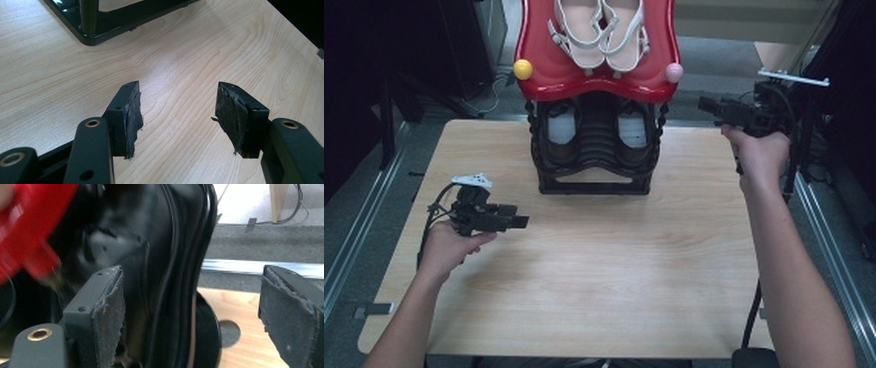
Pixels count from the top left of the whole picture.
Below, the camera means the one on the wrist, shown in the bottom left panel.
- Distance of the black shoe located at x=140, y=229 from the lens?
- About 219 millimeters.
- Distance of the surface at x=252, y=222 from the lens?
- About 1720 millimeters.
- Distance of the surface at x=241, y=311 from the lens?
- About 415 millimeters.
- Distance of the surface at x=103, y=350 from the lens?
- About 76 millimeters.
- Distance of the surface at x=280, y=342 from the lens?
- About 85 millimeters.
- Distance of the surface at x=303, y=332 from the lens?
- About 73 millimeters.
